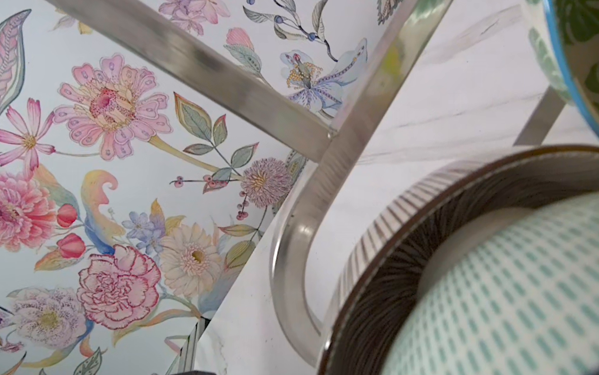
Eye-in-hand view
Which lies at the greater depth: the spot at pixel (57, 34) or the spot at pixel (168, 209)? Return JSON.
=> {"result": "spot at pixel (168, 209)"}
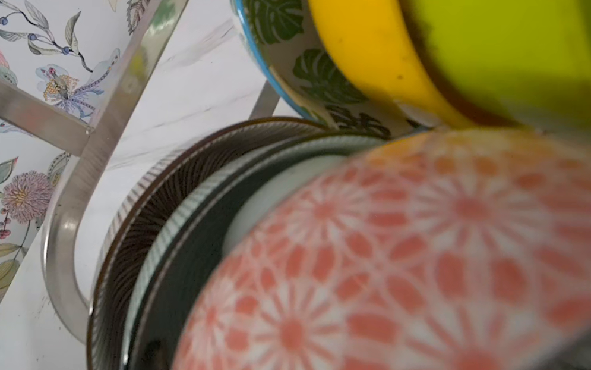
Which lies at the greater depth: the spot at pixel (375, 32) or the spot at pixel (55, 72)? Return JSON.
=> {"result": "spot at pixel (55, 72)"}
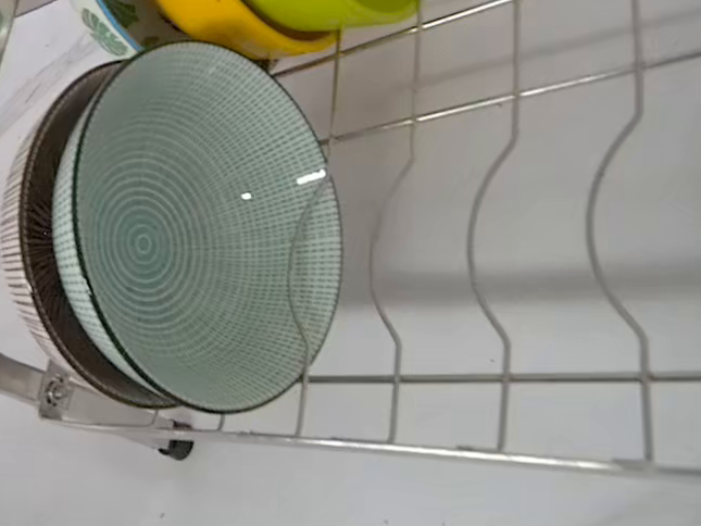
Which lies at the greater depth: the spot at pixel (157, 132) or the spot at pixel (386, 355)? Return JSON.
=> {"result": "spot at pixel (386, 355)"}
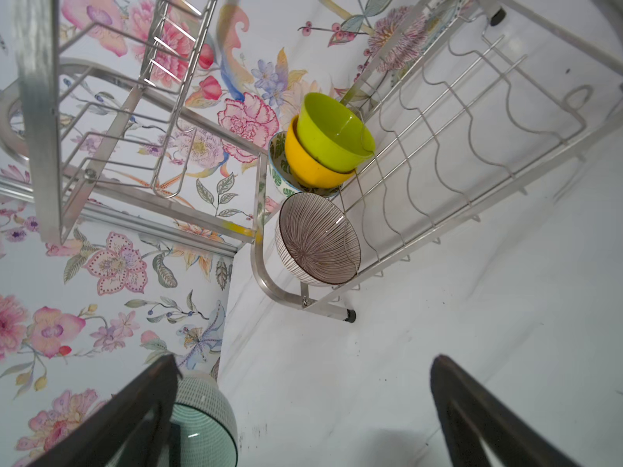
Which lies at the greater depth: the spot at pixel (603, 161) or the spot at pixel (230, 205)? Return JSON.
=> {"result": "spot at pixel (230, 205)"}
